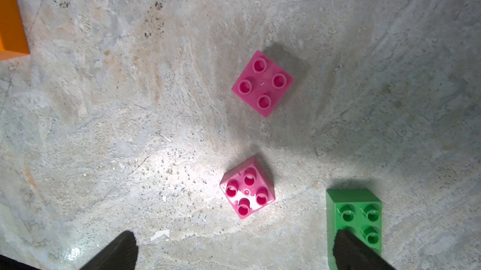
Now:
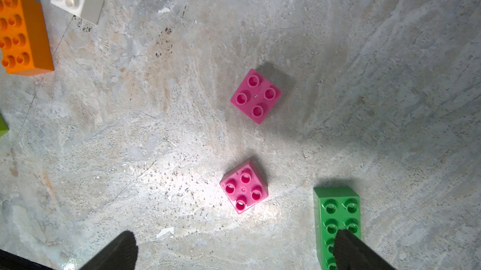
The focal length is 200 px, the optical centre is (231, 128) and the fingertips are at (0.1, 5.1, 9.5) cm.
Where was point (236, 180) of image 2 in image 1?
[238, 181]
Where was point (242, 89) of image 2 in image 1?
[246, 76]
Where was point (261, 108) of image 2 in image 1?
[268, 98]
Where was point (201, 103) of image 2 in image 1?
[198, 92]
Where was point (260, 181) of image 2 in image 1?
[266, 182]
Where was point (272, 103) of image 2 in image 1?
[281, 92]
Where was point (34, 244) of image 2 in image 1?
[21, 244]
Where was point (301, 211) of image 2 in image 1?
[311, 215]
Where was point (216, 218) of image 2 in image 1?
[216, 221]
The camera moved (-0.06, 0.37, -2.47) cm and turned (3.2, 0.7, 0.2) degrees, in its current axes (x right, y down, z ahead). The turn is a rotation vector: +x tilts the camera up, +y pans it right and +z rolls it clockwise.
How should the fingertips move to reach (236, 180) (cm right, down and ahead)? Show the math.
In image 1: (238, 181)
Lens distortion: small
Without the rotation = (238, 181) rotated by (-3.2, -0.7, -0.2) degrees = (236, 193)
Shift in y = 193 - 180 = 13 px
Pixels from centre = 193 - 128 = 65 px
Depth = (focal length * move down - pixels from centre * move ahead) / shift = (200 * 0.37 - 65 * (-2.47)) / 13 = (74 - (-160.55)) / 13 = 234.55 / 13 = 18.0 cm
Right of the camera: about 0.4 cm
Down from the camera: about 4.4 cm
Offset = (right, down, depth) - fingertips = (0.4, 4.4, 18.0) - (0.1, 5.1, 9.5) = (0.3, -0.7, 8.5) cm
Between the fingers? no
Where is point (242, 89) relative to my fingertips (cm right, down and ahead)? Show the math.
In image 1: (246, 76)
Lens distortion: small
Without the rotation = (246, 76) rotated by (-3.2, -0.7, -0.2) degrees = (243, 88)
Shift in x = 243 - 242 = 1 px, too small to triangulate
Depth by eye: about 16.4 cm
Right of the camera: about 0.9 cm
Down from the camera: about -2.9 cm
Offset = (right, down, depth) - fingertips = (0.9, -2.9, 16.4) - (0.1, 5.1, 9.5) = (0.8, -8.0, 6.9) cm
Between the fingers? no
